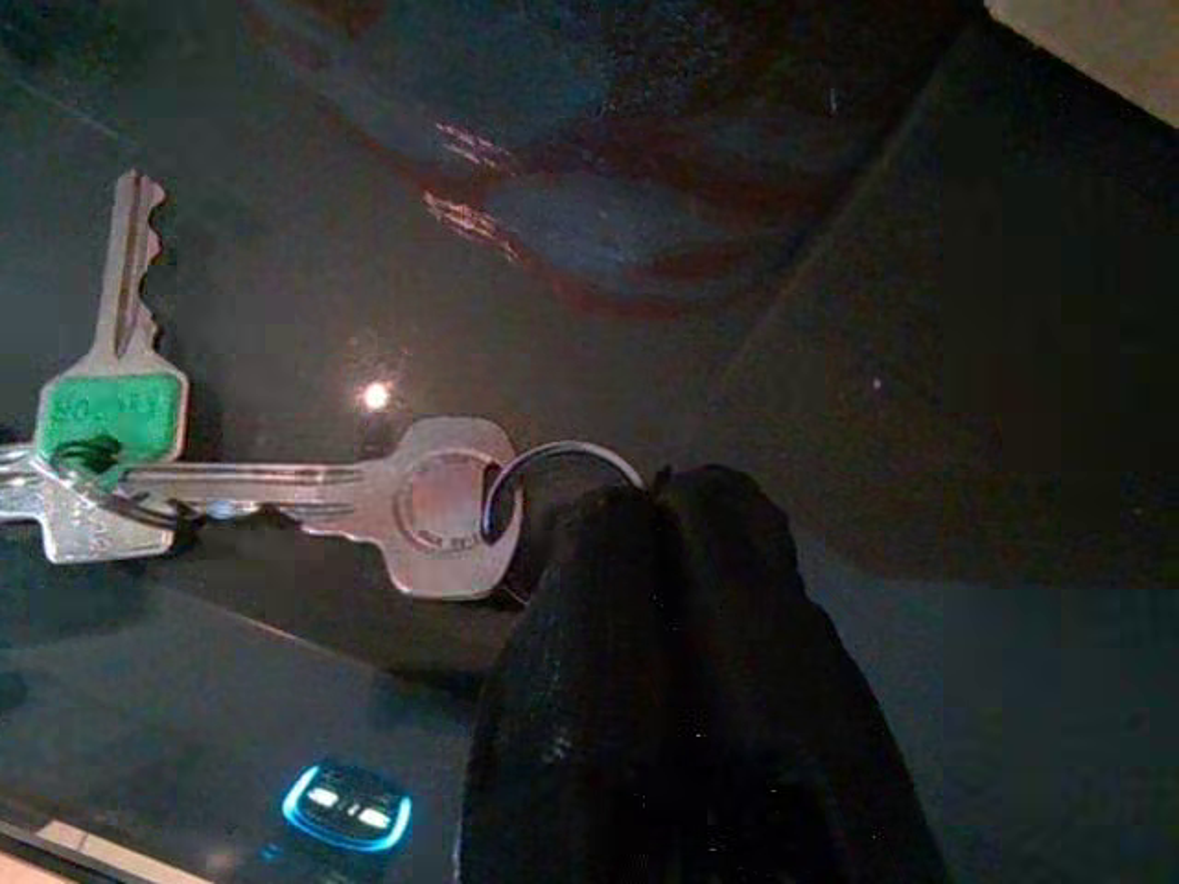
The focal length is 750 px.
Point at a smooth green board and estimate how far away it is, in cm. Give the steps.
Position in the image: (133, 409)
Endpoints: (41, 419), (179, 419)
Size in the image = 179 − 41 = 138 px
Physical size ≈ 1.9 cm
Distance from the camera = focal length × physical size / size in the image = 750 × 1.9 / 138 = 10.3 cm
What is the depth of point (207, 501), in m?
0.10
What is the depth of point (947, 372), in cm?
12.0
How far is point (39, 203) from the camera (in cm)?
11.7
